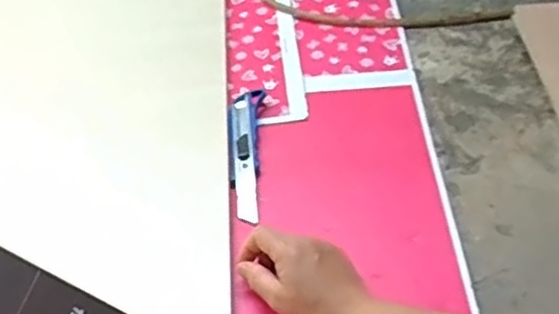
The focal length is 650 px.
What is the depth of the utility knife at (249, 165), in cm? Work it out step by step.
Edge pixels: (247, 91), (240, 220)
Real span parallel to the image plane ~ 15.0 cm
Span in the image = sqrt((247 - 240)**2 + (220 - 91)**2) = 129 px
Distance = focal length * real span / span in the image = 650 * 15.0 / 129 = 75.6 cm
